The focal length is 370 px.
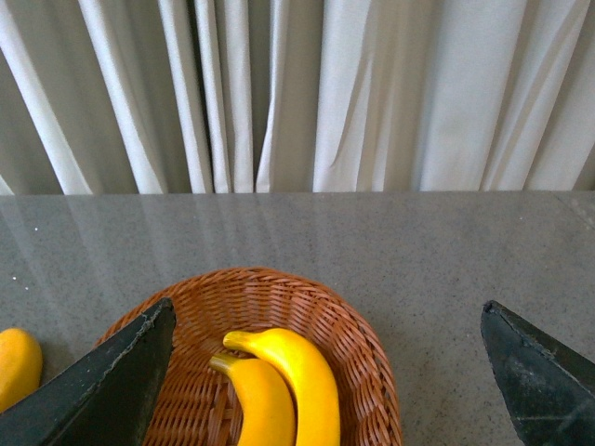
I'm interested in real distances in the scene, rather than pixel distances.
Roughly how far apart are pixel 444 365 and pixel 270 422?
0.610 feet

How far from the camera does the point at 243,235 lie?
546 millimetres

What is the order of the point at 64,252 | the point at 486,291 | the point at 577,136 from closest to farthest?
the point at 486,291 < the point at 64,252 < the point at 577,136

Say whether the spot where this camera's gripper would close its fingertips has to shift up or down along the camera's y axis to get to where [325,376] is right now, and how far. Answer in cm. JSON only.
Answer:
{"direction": "down", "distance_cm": 9.5}

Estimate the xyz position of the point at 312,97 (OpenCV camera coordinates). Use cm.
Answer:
(2.3, -20.3, 57.4)

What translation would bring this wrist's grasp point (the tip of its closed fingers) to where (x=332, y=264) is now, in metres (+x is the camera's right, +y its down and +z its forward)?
(0.037, 0.026, 0.384)

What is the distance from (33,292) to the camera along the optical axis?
1.470 feet

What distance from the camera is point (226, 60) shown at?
0.534m

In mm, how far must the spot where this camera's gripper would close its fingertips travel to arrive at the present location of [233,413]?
252

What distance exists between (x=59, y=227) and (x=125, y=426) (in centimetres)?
60.2

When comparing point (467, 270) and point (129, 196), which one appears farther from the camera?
point (129, 196)

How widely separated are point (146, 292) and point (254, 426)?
253 mm

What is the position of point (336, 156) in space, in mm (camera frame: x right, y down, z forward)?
(61, -113, 592)

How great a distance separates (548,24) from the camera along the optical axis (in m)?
0.470

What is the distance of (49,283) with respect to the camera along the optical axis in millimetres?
461

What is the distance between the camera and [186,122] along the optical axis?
1.912 ft

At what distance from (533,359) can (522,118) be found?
0.579m

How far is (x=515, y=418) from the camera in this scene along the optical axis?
0.087m

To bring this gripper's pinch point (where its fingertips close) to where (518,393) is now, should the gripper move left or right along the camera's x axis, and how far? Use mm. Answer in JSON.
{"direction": "right", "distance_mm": 43}

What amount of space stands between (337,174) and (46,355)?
0.462 m

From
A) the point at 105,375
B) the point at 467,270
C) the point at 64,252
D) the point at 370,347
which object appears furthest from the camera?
the point at 64,252

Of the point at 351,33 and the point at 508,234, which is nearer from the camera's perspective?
the point at 351,33

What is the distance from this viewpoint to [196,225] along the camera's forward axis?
0.571m

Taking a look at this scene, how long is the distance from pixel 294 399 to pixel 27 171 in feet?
2.173

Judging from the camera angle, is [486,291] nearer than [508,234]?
Yes

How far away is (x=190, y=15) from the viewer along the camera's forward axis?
1.710 feet

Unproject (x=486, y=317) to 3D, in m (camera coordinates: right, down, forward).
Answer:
(0.050, 0.024, 0.098)
